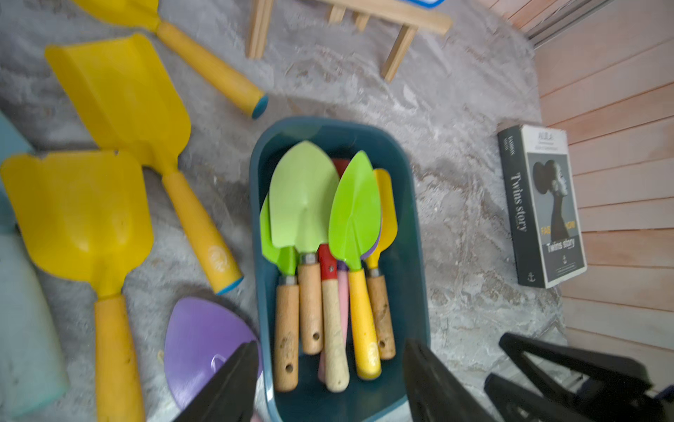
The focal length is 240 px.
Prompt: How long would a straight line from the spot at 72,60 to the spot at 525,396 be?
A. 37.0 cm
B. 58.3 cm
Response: A

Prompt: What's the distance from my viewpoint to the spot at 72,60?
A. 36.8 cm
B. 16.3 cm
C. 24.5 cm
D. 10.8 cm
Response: B

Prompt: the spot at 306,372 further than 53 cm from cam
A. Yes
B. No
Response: B

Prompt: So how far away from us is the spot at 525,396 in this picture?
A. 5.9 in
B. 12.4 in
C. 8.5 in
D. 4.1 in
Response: A

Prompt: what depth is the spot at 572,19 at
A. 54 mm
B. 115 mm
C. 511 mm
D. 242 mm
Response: C

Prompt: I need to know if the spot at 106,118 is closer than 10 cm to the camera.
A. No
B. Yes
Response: A

